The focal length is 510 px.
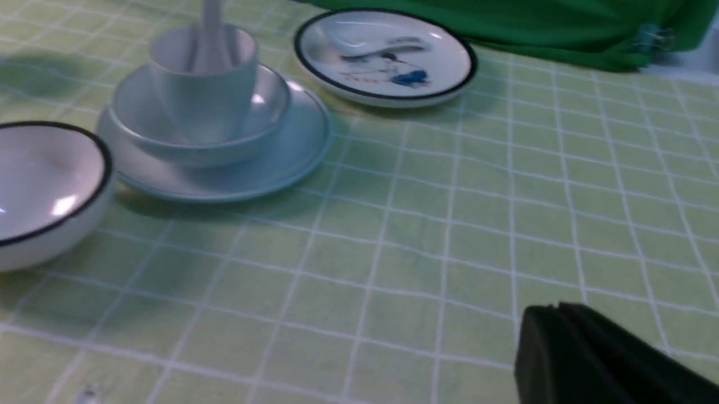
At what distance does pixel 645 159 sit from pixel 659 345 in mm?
219

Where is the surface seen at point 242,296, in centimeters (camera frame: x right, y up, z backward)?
(-7.8, -5.2, -31.3)

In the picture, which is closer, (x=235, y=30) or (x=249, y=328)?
(x=249, y=328)

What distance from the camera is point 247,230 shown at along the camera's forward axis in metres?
0.35

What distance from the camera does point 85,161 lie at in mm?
326

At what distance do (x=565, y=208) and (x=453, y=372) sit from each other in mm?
191

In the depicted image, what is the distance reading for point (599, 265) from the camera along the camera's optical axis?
37.1 cm

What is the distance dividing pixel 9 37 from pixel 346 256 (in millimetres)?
419

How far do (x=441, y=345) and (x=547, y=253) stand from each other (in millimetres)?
122

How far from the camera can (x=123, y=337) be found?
0.28m

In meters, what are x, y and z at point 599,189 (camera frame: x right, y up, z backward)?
(0.197, 0.019, -0.437)

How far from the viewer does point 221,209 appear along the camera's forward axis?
0.37 metres

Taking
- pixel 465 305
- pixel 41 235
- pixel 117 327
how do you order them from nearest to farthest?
pixel 41 235, pixel 117 327, pixel 465 305

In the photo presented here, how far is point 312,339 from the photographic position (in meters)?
0.30

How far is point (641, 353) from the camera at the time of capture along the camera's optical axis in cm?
9.4

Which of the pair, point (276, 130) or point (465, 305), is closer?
point (465, 305)

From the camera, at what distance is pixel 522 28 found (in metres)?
0.59

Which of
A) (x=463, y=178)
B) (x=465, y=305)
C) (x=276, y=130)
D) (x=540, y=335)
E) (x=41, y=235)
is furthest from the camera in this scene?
(x=463, y=178)

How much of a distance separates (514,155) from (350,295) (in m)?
0.22

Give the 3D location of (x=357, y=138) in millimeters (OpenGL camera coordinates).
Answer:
(-11, 65, -448)

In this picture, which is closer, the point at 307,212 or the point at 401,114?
the point at 307,212

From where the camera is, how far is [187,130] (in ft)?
1.22

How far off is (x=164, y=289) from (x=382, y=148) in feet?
0.70
